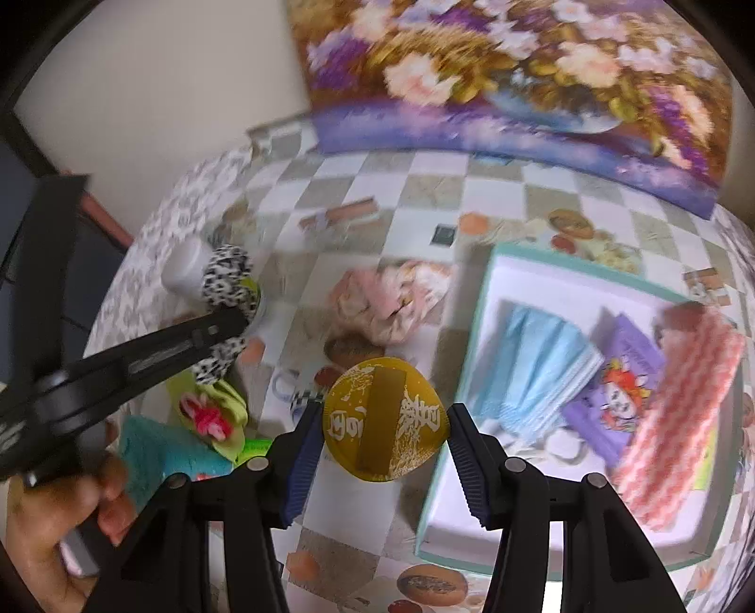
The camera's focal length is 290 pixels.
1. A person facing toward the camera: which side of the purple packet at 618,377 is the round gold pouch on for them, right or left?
right
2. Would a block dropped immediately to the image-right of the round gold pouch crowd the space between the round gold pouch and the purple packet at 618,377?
yes
